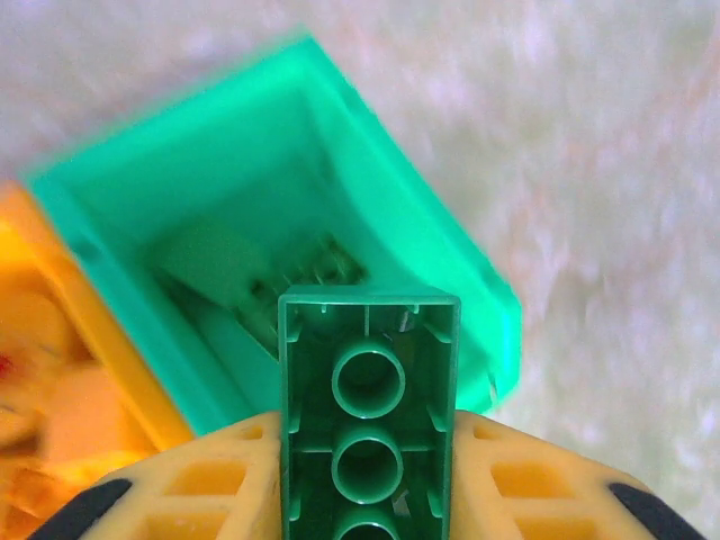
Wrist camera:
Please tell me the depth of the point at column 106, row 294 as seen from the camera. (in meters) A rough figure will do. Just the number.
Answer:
0.15
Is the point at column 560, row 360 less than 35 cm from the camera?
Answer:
yep
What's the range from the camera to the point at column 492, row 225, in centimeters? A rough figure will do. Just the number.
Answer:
26
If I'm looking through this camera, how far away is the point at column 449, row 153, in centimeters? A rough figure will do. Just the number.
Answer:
27
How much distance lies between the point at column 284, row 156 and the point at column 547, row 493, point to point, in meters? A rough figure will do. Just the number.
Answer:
0.22
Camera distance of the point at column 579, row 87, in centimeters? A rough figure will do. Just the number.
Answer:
29
